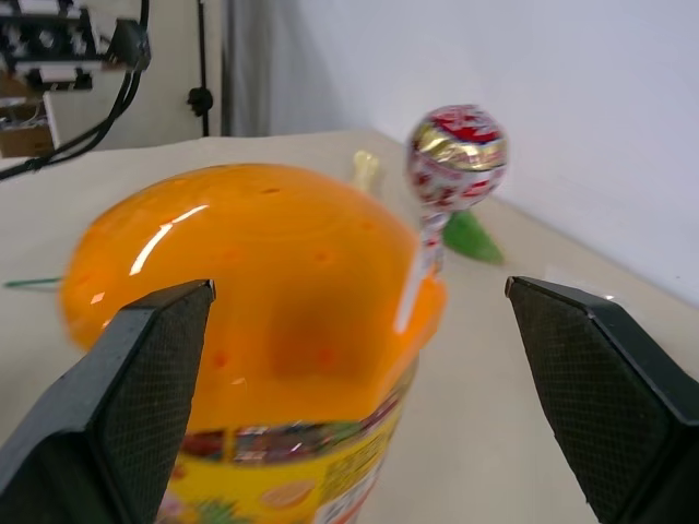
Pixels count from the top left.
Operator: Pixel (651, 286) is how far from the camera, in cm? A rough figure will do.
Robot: 54
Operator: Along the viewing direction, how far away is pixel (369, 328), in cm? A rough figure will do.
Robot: 14
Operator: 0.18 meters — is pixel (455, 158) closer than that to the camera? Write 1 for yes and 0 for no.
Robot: 1
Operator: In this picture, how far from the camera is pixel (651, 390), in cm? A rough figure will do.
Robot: 6
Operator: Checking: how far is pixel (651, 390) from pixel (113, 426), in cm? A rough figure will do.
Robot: 7
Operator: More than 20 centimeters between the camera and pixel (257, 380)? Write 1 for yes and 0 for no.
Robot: 0
